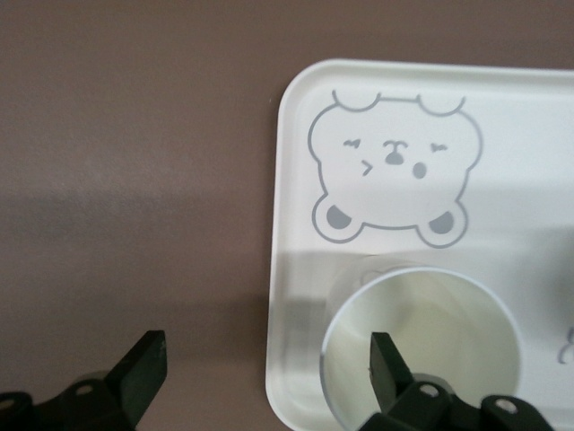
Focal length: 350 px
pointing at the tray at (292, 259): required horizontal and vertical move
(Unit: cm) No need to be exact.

1 centimetre right / 3 centimetres up

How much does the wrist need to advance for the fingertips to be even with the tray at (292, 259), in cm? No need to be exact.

5 centimetres

